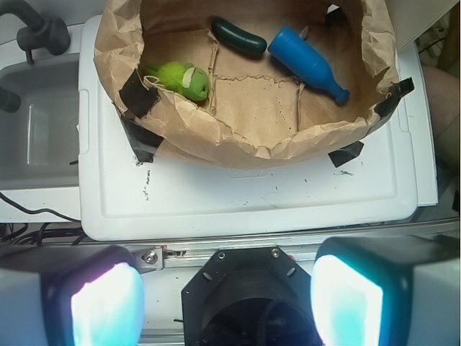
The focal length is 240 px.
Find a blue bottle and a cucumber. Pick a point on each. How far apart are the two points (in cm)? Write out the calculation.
Blue bottle: pixel (289, 48), depth ≈ 25.9 cm
Cucumber: pixel (252, 45), depth ≈ 27.7 cm
Gap across the image ≈ 4.1 cm
Depth gap = 27.7 - 25.9 = 1.8 cm
Distance = √(gap across the image² + depth gap²) = √(4.1² + 1.8²) = 4.5 cm
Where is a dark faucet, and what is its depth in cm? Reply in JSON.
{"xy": [44, 32], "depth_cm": 28.7}
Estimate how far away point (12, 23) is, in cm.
30.8
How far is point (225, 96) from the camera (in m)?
0.293
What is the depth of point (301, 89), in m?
0.283
